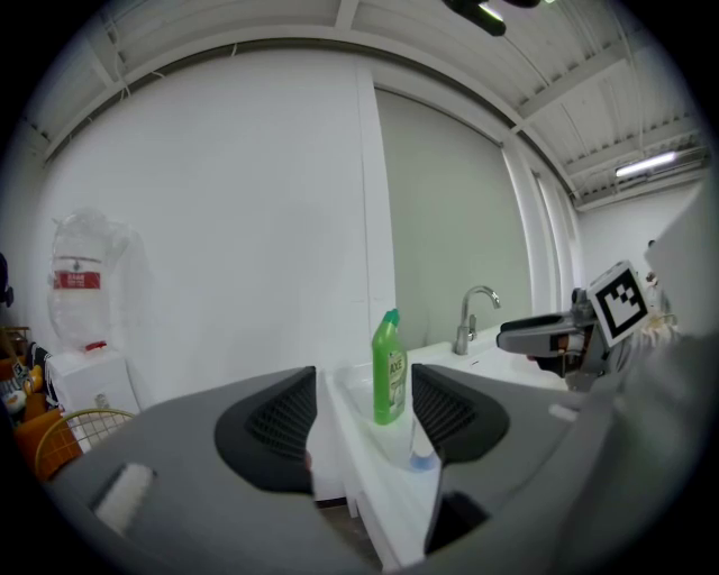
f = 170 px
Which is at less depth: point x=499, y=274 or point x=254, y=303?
That would be point x=254, y=303.

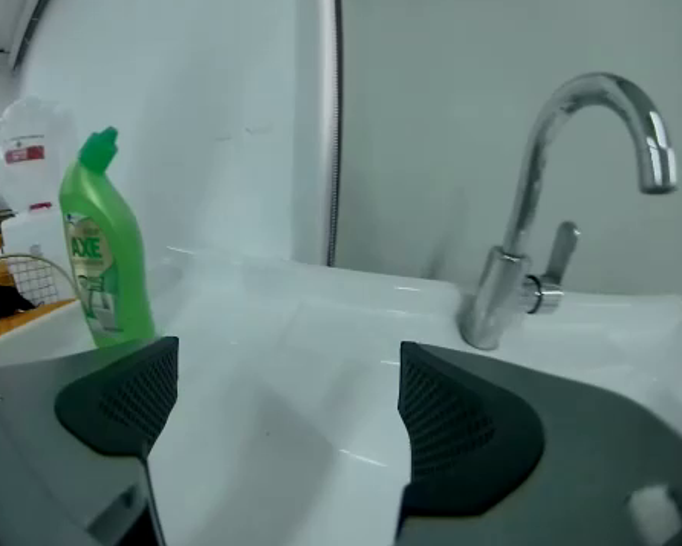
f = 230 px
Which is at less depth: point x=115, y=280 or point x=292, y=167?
That would be point x=115, y=280.

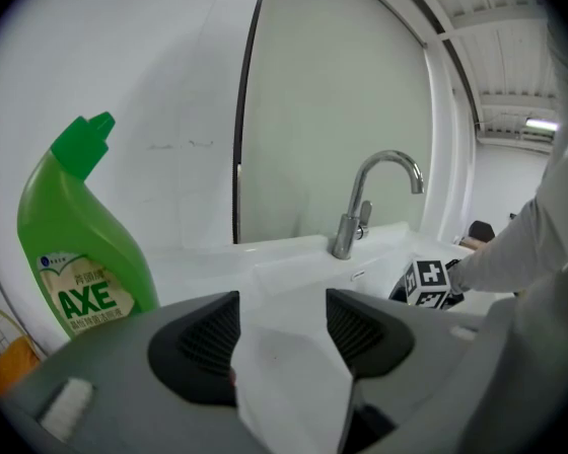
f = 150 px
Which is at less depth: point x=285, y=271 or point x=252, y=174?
That would be point x=285, y=271.

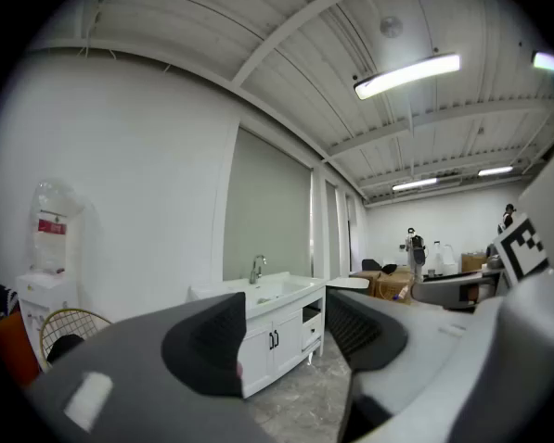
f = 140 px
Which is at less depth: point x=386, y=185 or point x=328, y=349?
That would be point x=328, y=349.

